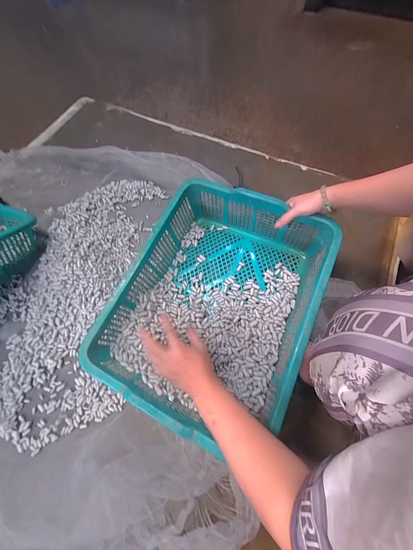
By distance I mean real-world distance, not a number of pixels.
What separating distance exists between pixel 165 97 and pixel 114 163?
2.226ft

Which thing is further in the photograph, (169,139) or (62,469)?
(169,139)

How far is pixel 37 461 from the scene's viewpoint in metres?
0.44

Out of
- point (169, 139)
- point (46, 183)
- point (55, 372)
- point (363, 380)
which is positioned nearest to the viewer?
point (363, 380)

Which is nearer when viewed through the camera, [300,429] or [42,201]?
[300,429]

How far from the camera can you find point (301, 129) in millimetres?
1028

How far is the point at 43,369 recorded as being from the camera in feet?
1.65

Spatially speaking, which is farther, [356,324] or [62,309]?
[62,309]

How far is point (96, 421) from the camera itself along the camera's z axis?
46.5cm

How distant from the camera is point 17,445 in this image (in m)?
0.45

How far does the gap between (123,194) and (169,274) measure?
0.33 metres

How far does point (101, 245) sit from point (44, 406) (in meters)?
0.40

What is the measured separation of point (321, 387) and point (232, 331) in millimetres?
275

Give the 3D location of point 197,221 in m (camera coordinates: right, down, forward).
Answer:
(-0.026, -0.150, 0.614)

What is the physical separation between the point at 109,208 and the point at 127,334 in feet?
1.34

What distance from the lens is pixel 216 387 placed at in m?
0.35

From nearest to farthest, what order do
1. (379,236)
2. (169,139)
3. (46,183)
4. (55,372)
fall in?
(55,372) → (379,236) → (46,183) → (169,139)

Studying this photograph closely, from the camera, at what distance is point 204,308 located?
529mm

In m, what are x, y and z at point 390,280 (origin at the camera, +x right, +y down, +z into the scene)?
(0.500, 0.016, 0.590)

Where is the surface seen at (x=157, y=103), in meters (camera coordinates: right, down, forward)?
(-0.244, -0.854, 1.081)

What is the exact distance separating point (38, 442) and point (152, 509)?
0.913ft

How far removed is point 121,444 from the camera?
439mm

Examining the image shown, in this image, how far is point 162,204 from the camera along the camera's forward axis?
68.8 cm
